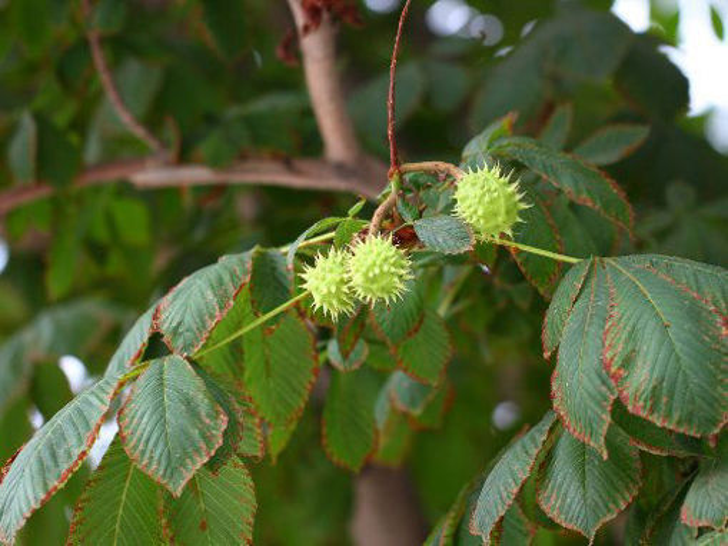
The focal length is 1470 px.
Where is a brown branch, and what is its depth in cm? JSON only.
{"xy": [432, 169], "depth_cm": 89.4}
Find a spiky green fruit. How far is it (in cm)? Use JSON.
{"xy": [488, 202], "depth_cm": 84.3}
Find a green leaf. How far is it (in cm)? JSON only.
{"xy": [585, 366], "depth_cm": 82.2}
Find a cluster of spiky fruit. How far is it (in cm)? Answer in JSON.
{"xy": [358, 276], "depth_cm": 83.3}
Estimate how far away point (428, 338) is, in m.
1.05
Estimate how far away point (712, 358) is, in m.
0.79
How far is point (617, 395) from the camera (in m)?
0.81
